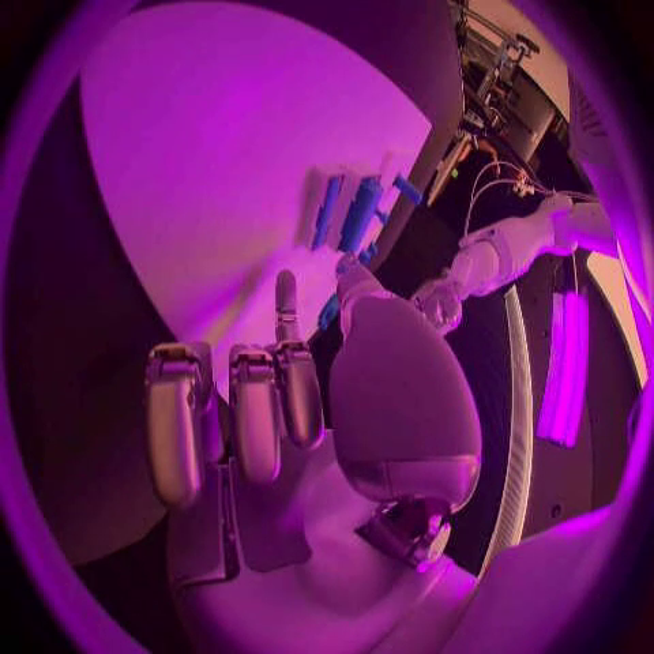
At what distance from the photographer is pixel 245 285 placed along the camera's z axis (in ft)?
0.41

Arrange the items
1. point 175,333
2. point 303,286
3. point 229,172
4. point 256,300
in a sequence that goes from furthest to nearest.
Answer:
point 303,286, point 256,300, point 175,333, point 229,172

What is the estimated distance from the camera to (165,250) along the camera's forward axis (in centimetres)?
6.0

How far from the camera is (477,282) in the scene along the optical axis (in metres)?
0.29

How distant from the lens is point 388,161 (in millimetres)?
171

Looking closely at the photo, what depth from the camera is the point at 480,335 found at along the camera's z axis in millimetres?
1411

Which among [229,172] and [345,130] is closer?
[229,172]

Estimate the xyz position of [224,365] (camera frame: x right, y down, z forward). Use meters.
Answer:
(-0.096, 0.031, 0.161)

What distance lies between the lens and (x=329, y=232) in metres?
0.15

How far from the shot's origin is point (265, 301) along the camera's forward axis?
0.16m

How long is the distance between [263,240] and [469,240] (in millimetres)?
418

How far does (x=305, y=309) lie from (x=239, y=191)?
194 mm

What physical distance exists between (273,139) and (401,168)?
0.745 ft

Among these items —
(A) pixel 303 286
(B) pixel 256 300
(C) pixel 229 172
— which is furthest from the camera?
(A) pixel 303 286

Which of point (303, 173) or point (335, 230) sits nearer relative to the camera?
point (303, 173)

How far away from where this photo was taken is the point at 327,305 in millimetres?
351

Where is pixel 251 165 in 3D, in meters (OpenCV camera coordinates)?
(-0.034, -0.062, 0.071)

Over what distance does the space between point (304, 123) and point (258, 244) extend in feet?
0.21

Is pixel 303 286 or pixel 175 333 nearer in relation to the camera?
pixel 175 333

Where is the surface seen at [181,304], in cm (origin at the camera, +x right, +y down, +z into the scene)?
(-7.8, -0.9, 8.4)

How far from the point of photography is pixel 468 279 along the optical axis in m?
0.30
